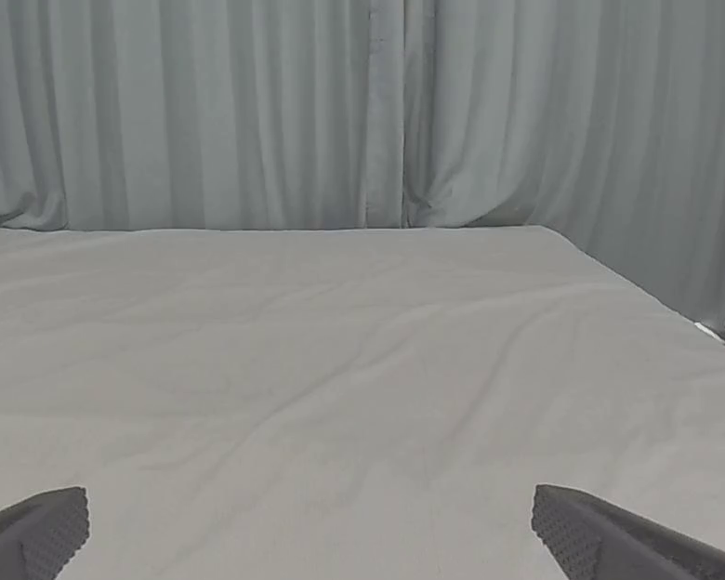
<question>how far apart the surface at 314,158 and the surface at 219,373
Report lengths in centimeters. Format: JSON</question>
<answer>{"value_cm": 91.9}</answer>
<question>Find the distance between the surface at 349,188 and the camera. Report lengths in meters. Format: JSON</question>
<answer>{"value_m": 1.479}</answer>
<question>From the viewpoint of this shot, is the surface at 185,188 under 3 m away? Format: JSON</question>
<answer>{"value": true}</answer>
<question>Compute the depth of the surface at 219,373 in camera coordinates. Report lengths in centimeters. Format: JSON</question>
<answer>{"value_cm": 67.2}</answer>
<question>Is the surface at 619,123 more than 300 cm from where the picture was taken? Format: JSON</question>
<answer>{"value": false}</answer>
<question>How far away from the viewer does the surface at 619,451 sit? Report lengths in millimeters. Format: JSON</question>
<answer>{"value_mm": 529}</answer>
